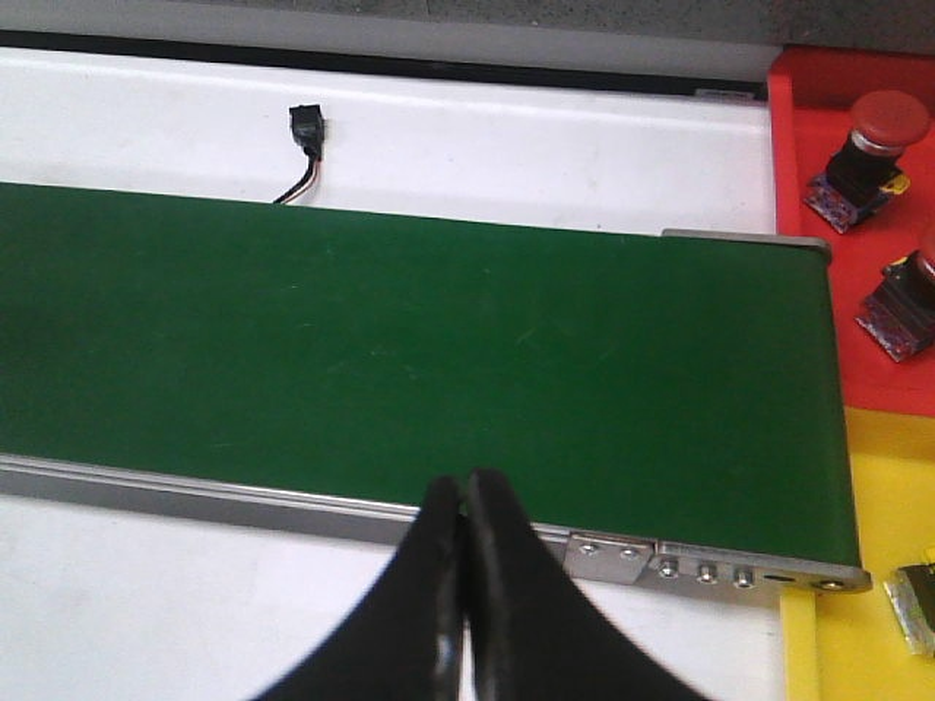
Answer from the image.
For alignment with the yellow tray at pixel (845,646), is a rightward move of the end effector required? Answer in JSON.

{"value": true}

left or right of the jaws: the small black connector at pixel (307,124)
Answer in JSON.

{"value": "left"}

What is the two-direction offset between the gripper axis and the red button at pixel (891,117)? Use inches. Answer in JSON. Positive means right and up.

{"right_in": 8.3, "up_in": 1.8}

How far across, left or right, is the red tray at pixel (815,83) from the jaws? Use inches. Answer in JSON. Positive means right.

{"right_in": 8.5}

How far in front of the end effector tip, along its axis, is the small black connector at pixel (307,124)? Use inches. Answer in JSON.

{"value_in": 15.6}

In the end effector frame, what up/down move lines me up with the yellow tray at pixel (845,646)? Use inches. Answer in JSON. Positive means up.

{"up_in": -6.7}

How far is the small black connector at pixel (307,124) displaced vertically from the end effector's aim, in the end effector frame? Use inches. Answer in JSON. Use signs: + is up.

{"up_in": 1.3}

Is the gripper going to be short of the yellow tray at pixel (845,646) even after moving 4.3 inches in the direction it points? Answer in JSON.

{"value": true}

